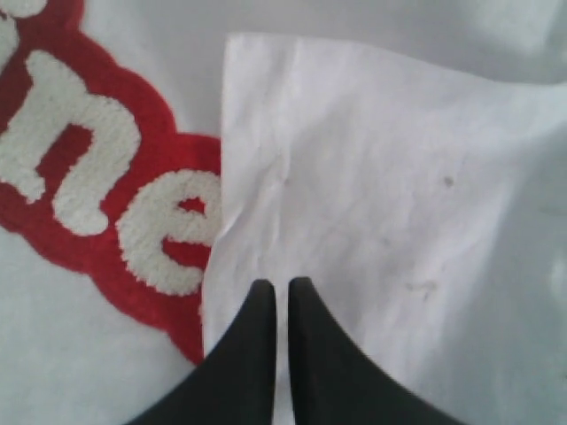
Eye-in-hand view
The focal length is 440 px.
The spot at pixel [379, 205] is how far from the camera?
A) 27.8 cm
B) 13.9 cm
B
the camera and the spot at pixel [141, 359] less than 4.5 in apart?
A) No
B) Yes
A
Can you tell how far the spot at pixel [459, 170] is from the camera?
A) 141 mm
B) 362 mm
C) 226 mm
A
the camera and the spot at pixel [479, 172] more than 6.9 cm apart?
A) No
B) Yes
B
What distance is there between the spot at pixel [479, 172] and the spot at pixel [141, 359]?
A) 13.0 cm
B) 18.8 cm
A
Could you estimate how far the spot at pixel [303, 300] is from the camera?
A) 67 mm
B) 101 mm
B
